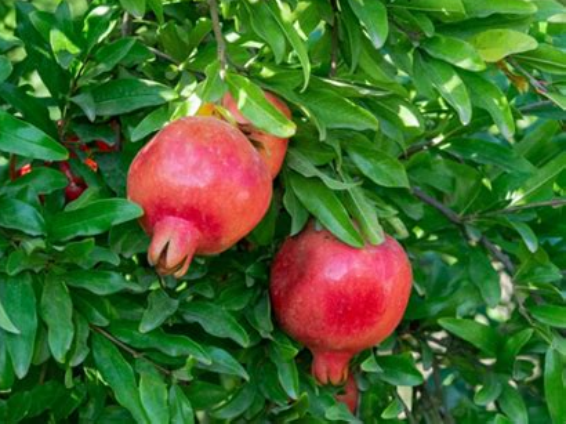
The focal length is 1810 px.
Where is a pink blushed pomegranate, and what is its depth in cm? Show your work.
Position in the image: (198, 191)
Edge pixels: (160, 274), (228, 123)
Size in the image = sqrt((228 - 160)^2 + (274 - 123)^2) = 166 px
Actual size: about 9.3 cm
Depth = focal length * actual size / size in the image = 1810 * 9.3 / 166 = 101.4 cm
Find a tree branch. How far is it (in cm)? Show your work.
Position in the image: (127, 348)
Edge pixels: (90, 325), (169, 373)
Size in the image = sqrt((169 - 90)^2 + (373 - 325)^2) = 92 px
Actual size: about 5.8 cm
Depth = focal length * actual size / size in the image = 1810 * 5.8 / 92 = 114.1 cm
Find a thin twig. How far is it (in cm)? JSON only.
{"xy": [334, 35], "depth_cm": 117.3}
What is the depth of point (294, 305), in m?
1.14
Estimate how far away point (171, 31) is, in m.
1.18
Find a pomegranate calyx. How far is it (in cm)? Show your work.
Position in the image: (173, 246)
Edge pixels: (166, 274), (180, 218)
Size in the image = sqrt((180 - 166)^2 + (274 - 218)^2) = 58 px
Actual size: about 3.2 cm
Depth = focal length * actual size / size in the image = 1810 * 3.2 / 58 = 99.9 cm
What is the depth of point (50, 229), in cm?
109.5
